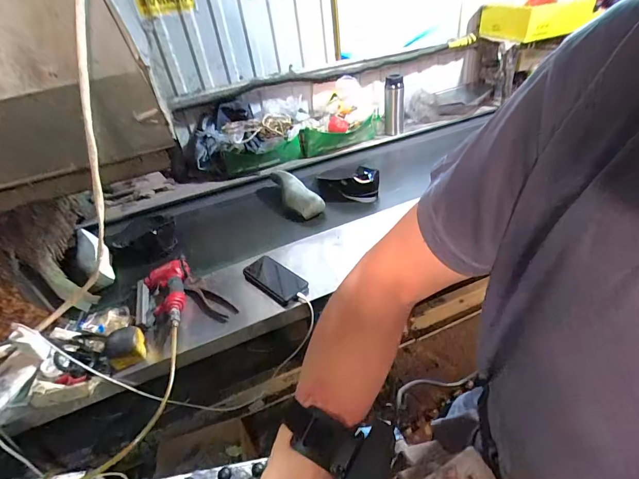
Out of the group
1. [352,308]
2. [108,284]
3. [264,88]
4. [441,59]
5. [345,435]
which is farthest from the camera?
[441,59]

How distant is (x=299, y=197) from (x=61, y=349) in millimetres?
778

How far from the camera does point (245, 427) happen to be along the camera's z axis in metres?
1.367

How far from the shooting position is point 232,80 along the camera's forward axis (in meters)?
1.452

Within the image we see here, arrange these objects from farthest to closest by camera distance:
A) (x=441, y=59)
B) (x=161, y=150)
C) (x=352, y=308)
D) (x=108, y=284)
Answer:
(x=441, y=59) > (x=108, y=284) > (x=161, y=150) > (x=352, y=308)

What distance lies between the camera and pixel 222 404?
132.3cm

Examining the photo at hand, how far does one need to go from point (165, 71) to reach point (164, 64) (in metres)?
0.025

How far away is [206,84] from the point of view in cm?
139.9

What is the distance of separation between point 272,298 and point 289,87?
953mm

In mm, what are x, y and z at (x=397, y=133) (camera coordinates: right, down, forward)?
(336, -459, 1582)

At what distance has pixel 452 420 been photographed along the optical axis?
505 millimetres

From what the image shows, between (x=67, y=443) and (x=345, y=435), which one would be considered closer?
(x=345, y=435)

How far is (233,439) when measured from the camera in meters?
1.331

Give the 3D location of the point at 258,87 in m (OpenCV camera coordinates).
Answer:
(-0.238, -0.599, 1.435)

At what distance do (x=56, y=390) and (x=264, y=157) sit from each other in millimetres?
1005

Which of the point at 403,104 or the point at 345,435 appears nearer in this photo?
the point at 345,435

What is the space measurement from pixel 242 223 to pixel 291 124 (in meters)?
0.465

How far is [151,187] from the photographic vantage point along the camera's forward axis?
1.400 m

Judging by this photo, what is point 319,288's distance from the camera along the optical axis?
3.020 feet

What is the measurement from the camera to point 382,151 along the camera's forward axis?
155.2 centimetres

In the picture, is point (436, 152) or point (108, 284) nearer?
point (108, 284)

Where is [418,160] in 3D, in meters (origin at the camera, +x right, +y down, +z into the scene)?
(0.406, -0.324, 1.493)

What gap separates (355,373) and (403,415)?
4.253 feet
